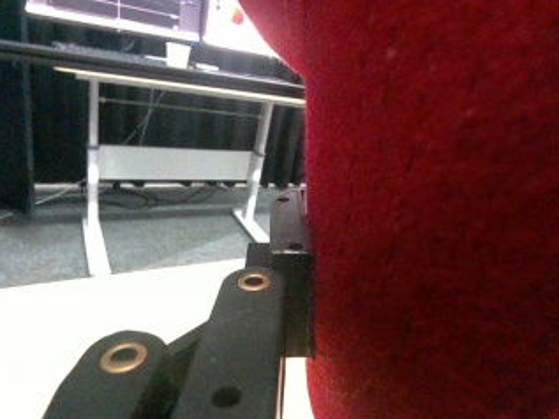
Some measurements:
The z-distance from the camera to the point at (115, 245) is 61 in.
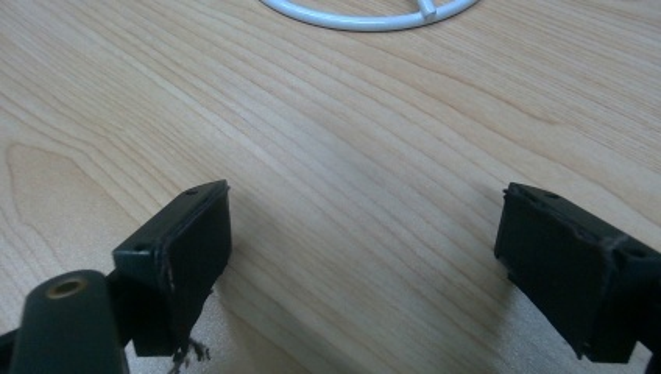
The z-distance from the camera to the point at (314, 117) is 6 in.
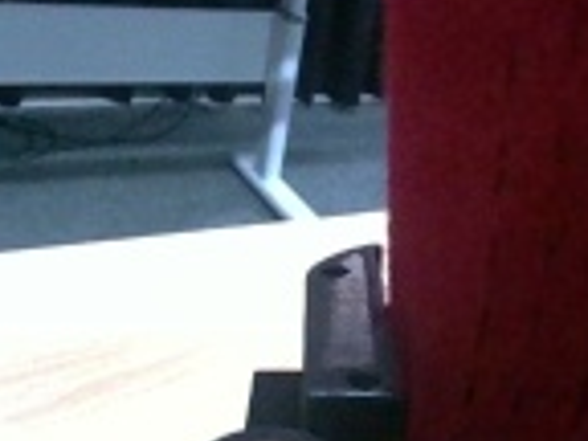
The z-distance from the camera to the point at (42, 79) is 65 in.
